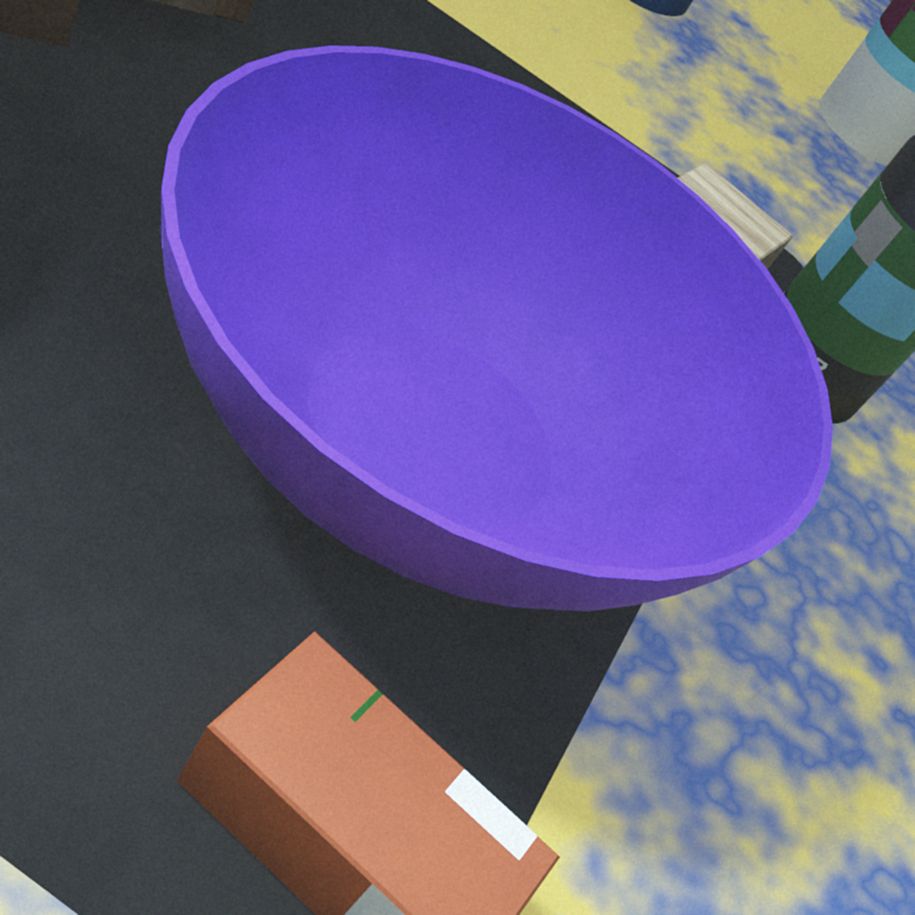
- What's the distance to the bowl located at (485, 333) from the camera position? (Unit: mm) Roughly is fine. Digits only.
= 428
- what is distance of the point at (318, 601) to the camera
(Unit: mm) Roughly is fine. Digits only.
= 337
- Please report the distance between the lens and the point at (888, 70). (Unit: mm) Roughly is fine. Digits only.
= 635
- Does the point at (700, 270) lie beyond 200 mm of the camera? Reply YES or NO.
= YES
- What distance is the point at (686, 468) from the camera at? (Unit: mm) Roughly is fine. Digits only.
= 395
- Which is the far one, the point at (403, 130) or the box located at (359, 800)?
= point at (403, 130)
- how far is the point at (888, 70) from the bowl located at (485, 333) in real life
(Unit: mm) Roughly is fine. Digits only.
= 327
